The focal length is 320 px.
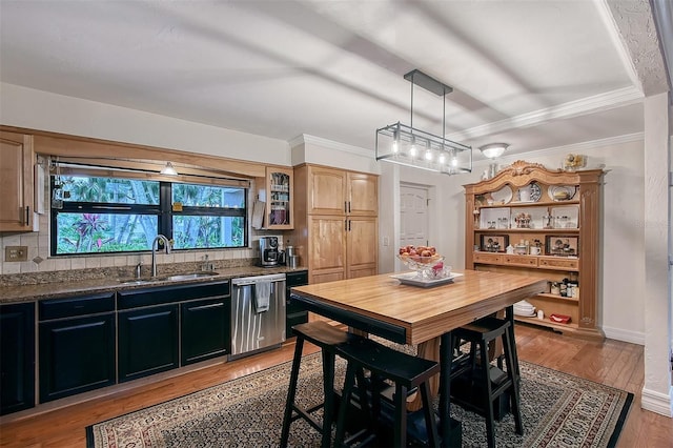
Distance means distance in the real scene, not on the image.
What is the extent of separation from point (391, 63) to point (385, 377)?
1.89m

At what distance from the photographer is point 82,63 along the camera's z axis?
2.10 meters

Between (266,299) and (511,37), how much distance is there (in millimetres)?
2992

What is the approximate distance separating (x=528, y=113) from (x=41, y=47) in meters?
3.78

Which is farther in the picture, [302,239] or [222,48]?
[302,239]

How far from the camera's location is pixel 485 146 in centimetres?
379

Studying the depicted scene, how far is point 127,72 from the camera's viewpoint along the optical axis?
7.27 feet

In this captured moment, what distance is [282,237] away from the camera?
4168mm

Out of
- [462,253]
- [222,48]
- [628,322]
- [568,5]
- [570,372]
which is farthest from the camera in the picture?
[462,253]

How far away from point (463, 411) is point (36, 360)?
10.2 ft

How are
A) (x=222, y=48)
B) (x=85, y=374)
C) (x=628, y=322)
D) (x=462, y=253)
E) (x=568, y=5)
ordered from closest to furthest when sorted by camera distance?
1. (x=568, y=5)
2. (x=222, y=48)
3. (x=85, y=374)
4. (x=628, y=322)
5. (x=462, y=253)

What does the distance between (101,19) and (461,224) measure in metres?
4.95

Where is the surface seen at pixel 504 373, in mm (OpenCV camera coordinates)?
(1210, 1081, 2281)

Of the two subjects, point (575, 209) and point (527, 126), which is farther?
point (575, 209)

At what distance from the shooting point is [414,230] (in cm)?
532

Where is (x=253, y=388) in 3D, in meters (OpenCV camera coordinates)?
(-0.68, 1.35, 2.60)

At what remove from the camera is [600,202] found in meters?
3.78

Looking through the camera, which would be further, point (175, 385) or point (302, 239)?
point (302, 239)

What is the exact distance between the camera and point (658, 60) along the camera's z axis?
1.89 meters

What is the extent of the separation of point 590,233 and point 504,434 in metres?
2.82

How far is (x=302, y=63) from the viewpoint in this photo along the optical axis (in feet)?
6.92

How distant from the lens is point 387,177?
4500 mm

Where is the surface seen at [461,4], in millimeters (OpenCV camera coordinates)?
(613, -1079, 1557)
